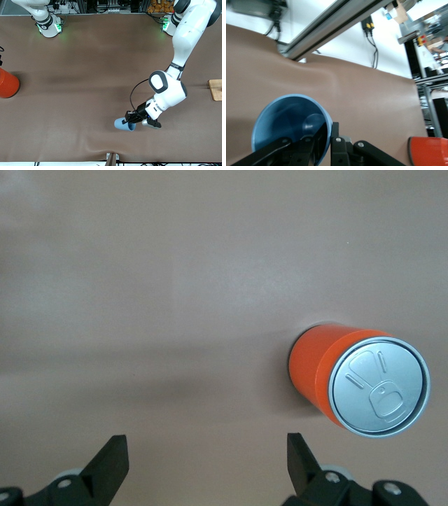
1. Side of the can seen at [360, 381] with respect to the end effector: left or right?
right
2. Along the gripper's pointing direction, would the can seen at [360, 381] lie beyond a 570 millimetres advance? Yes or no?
no
